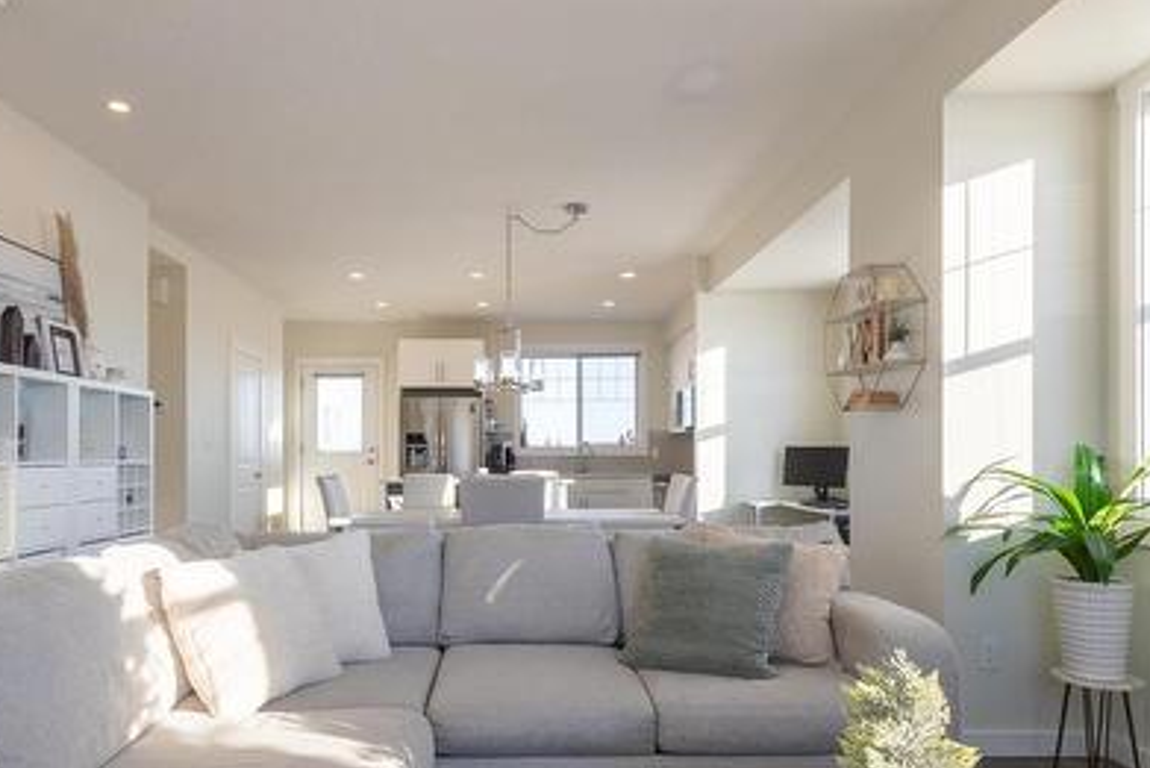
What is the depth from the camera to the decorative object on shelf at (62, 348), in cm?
376.4
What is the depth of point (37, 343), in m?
3.545
